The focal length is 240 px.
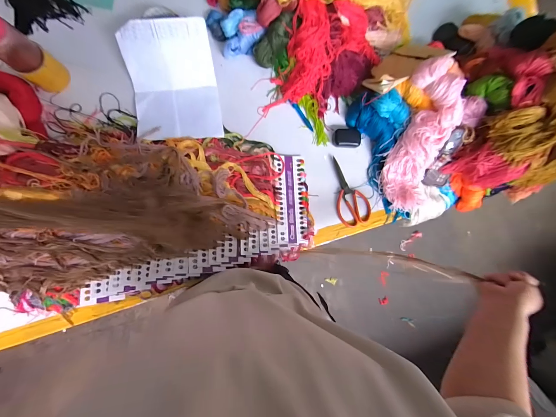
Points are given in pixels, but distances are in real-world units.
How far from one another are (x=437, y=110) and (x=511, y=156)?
200mm

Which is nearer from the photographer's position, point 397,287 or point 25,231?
point 25,231

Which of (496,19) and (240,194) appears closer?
(240,194)

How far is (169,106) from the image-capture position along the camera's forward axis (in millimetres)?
636

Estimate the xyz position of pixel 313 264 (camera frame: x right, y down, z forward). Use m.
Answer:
(0.204, 0.317, 1.362)

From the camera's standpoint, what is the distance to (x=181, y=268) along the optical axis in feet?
1.83

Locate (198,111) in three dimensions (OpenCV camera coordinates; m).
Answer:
(-0.212, -0.260, 0.642)

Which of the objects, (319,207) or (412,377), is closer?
(412,377)

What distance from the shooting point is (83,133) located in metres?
0.59

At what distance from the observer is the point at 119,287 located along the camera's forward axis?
1.752 feet

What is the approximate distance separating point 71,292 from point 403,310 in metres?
1.57

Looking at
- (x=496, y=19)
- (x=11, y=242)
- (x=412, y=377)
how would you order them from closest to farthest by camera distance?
(x=412, y=377) < (x=11, y=242) < (x=496, y=19)

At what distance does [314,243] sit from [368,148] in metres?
0.32

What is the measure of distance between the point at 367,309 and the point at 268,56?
1378 mm

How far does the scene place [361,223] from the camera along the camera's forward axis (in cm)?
69.6

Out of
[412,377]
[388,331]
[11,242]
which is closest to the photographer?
[412,377]

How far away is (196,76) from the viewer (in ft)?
2.10

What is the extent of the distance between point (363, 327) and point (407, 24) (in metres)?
1.35

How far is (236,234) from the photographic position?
0.60 meters

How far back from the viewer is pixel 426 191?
700mm

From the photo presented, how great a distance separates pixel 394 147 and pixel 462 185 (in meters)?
0.23

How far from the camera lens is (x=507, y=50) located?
621 millimetres

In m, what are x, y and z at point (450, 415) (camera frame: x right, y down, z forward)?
(0.140, 0.169, 0.194)
